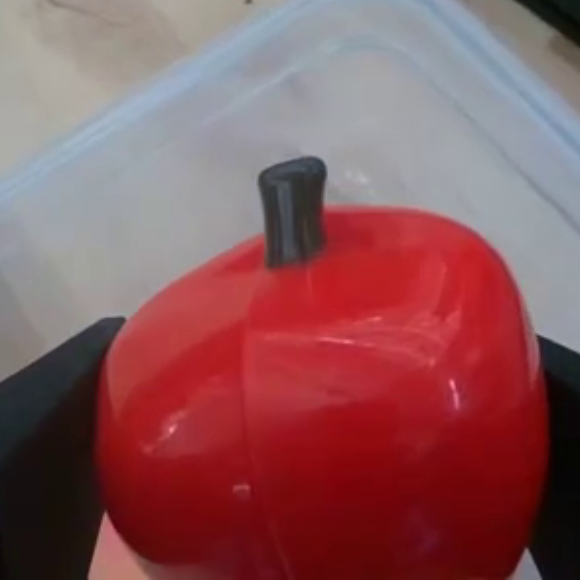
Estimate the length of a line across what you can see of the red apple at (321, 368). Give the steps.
True size: about 5.1 cm
Edge pixels: (103, 368), (541, 368)
Size in pixels = 541 - 103 = 438 px
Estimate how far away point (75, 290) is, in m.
0.21
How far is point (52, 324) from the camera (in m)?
0.21
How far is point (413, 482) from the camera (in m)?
0.06
